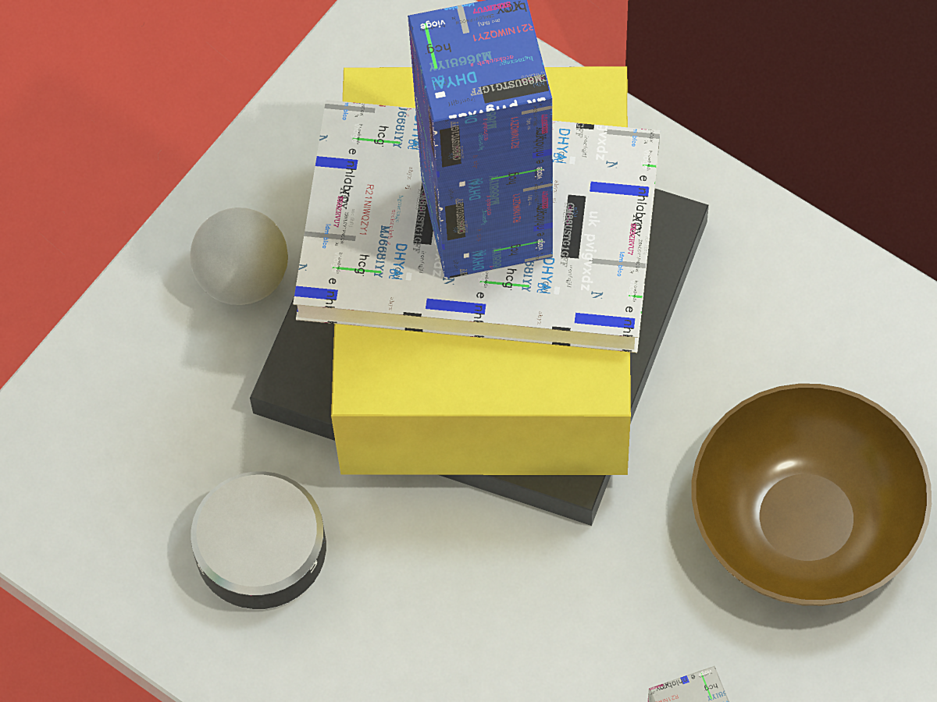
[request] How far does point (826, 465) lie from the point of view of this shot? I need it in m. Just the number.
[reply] 2.00
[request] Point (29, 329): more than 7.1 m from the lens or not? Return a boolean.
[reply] false
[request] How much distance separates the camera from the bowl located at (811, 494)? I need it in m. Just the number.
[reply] 1.99
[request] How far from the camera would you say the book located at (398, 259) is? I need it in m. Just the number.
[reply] 1.92
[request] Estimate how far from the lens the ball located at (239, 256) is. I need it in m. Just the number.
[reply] 2.01
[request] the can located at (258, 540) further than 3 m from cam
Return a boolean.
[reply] false
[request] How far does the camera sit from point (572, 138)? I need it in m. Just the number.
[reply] 1.95
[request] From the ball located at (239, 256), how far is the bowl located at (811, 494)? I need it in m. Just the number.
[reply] 0.40
